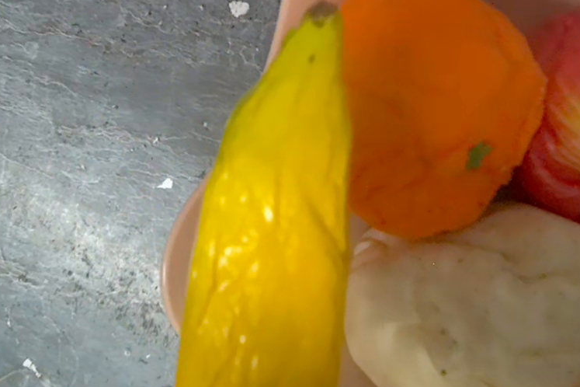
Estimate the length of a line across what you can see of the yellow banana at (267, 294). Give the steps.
Real span ≈ 2.4 cm
Edges: (187, 288), (344, 300)
Apparent span = sqrt((344 - 187)^2 + (300 - 288)^2) = 157 px
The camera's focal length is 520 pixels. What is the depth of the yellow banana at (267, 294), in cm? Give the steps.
Depth = focal length * real span / apparent span = 520 * 2.4 / 157 = 7.9 cm
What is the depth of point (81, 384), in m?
0.21
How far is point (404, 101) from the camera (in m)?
0.12
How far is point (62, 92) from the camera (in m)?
0.21
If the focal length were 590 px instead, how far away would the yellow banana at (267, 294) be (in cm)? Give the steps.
Depth = focal length * real span / apparent span = 590 * 2.4 / 157 = 9.0 cm
